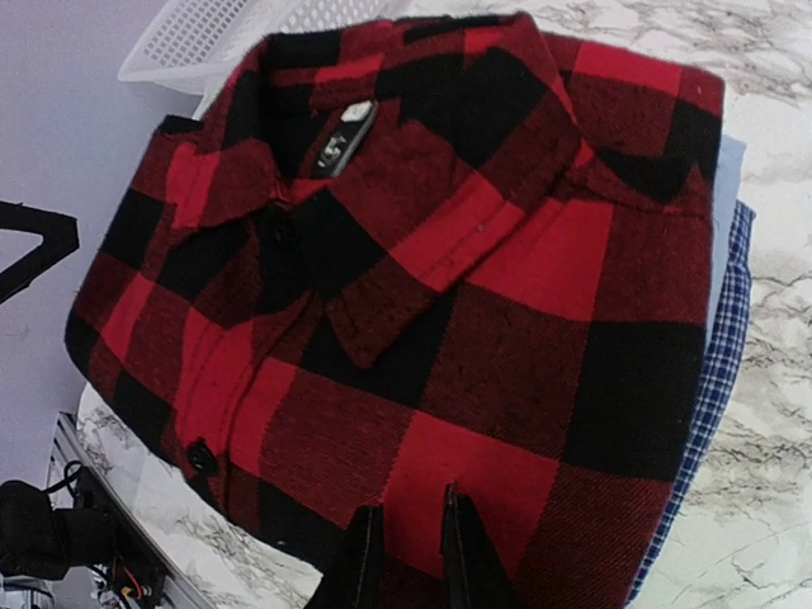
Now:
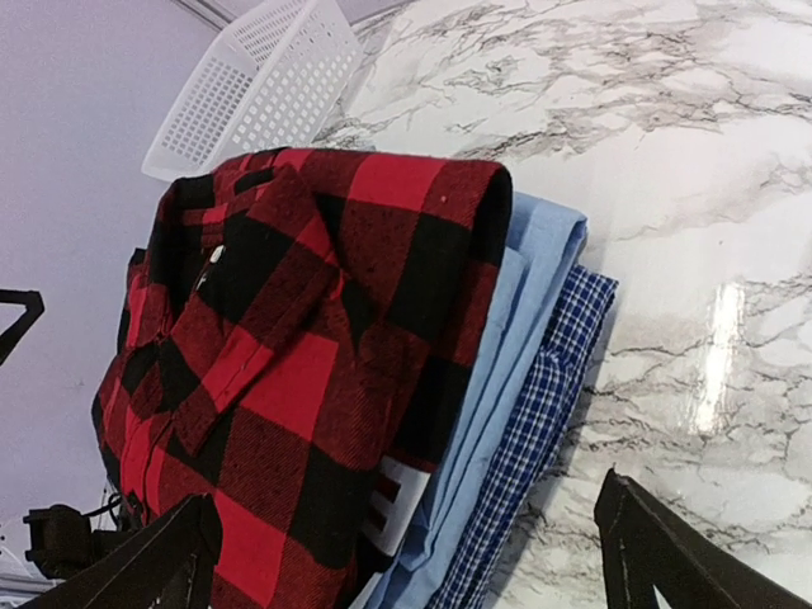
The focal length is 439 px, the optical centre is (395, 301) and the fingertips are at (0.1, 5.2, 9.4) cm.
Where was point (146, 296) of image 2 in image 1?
[221, 161]
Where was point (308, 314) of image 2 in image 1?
[556, 174]
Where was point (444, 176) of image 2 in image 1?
[689, 73]
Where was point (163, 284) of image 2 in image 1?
[265, 143]
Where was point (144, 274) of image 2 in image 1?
[206, 139]
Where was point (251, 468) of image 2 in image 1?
[490, 371]
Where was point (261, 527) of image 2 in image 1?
[513, 456]
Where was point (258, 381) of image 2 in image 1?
[497, 249]
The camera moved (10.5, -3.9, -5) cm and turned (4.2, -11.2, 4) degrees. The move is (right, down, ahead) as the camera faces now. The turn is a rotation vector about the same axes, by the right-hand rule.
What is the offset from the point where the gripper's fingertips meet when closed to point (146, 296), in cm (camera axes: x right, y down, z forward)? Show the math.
In image 1: (221, 161)
Lens distortion: too large to triangulate
Depth by eye ≈ 22.4 cm
Right of the camera ≈ -14.3 cm
Down from the camera ≈ -0.3 cm
Offset = (right, down, depth) − fingertips = (-14.3, -0.3, 22.4) − (0.1, 5.2, 9.4) = (-14.4, -5.5, 13.0) cm
Between the fingers? no
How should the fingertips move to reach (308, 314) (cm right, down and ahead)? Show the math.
In image 1: (556, 174)
Lens distortion: significant, but it mostly cancels in the depth
With the camera's turn undone = (556, 174) rotated by (-4.2, 11.2, -4) degrees = (648, 183)
Disparity in x = 648 − 308 = 340 px
Pixels from centre = 648 − 395 = 253 px
Depth = (focal length × move right − pixels from centre × move ahead) / disparity = (439 × 10.5 − 253 × (-5)) / 340 = (4609.5 − (-1265)) / 340 = 5874.5 / 340 = 17.3 cm
Right of the camera = (x − centre x) × depth / focal length = (308 − 395) × 17.3 / 439 = -3.4 cm
Down from the camera = (y − centre y) × depth / focal length = (314 − 301) × 17.3 / 439 = 0.5 cm
Offset = (right, down, depth) − fingertips = (-3.4, 0.5, 17.3) − (0.1, 5.2, 9.4) = (-3.5, -4.7, 7.9) cm
Between the fingers? no
